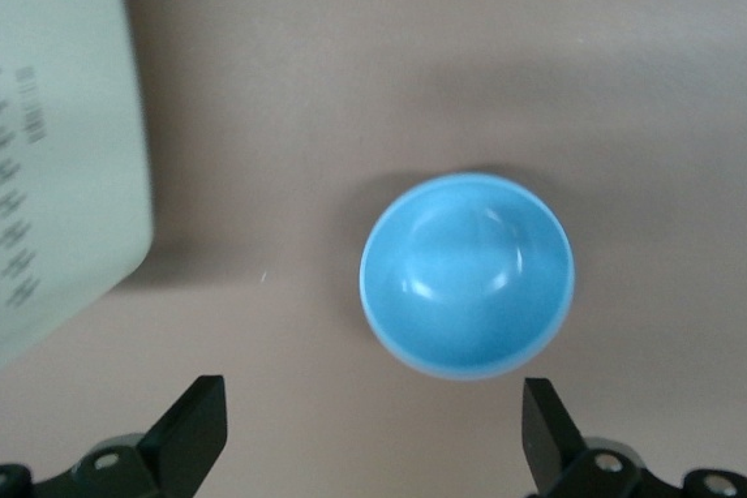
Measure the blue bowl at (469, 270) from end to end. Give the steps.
Physical size ≈ 13.6 cm
Edges: (360, 276), (574, 276)
Size in pixels = 574 - 360 = 214 px
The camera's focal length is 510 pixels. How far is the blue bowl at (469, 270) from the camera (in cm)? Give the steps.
Depth = focal length · physical size / size in pixels = 510 · 13.6 / 214 = 32.4 cm
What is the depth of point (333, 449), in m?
0.406
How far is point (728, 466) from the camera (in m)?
0.417
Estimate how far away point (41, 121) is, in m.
0.226
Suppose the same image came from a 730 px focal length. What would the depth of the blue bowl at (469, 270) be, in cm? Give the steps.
Depth = focal length · physical size / size in pixels = 730 · 13.6 / 214 = 46.4 cm
